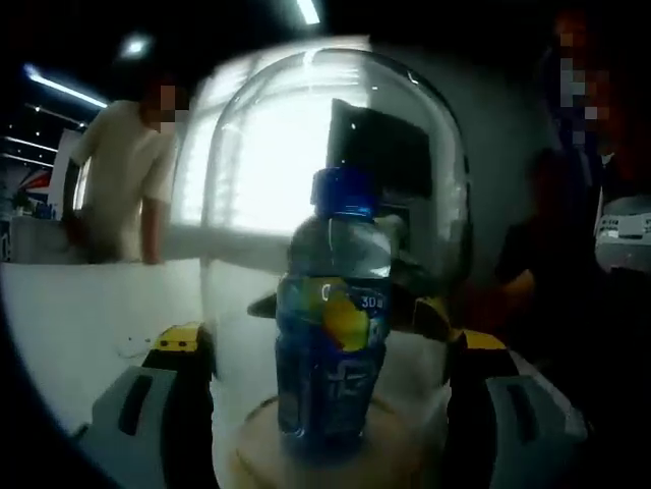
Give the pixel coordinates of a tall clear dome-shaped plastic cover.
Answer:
[336, 183]

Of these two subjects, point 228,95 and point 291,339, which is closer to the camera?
point 291,339

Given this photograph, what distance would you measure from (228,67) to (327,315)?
112.51 inches

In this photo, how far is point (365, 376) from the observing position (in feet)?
0.325

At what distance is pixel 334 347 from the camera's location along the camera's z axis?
93mm

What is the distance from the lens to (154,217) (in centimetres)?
68.1

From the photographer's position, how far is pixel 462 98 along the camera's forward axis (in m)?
1.089

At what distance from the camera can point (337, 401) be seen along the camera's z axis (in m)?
0.095

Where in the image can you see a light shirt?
(120, 183)

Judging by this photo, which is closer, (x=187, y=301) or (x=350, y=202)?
(x=350, y=202)

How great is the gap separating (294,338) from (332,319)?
0.085 feet

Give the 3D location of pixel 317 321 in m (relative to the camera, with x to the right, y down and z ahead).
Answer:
(-0.006, 0.039, 0.096)

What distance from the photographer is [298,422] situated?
98 mm

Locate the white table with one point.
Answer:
[81, 326]

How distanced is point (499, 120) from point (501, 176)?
458 millimetres

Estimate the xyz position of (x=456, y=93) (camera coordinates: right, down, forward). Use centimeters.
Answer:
(90.0, -104.2, 110.3)

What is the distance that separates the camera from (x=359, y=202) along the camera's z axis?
0.106 metres

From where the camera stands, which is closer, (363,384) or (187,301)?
(363,384)

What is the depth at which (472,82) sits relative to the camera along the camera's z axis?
1057mm

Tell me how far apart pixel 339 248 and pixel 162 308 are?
0.481 meters
